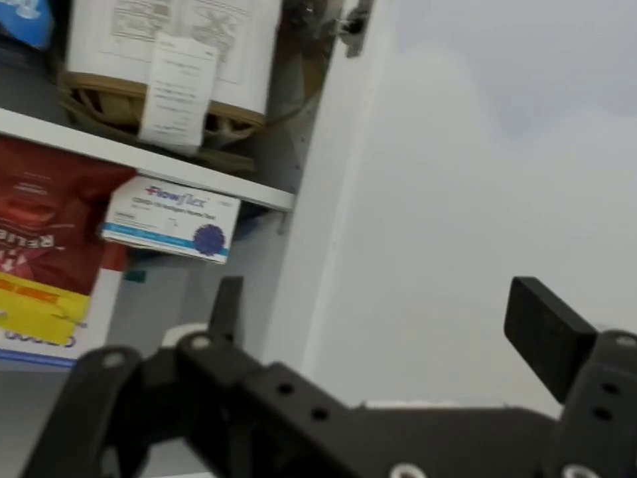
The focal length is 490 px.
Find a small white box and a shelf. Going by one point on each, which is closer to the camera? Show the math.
Small white box: at (172, 220), depth ≈ 44.7 cm
Shelf: at (72, 141), depth ≈ 37.6 cm
Compare the depths: 37.6 < 44.7
Closer: shelf
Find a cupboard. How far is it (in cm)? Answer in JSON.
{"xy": [259, 279], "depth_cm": 51.8}
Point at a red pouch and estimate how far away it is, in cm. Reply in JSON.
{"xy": [17, 215], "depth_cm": 39.7}
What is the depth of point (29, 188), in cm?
38.9
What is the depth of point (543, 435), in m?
0.09
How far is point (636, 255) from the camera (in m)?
0.24
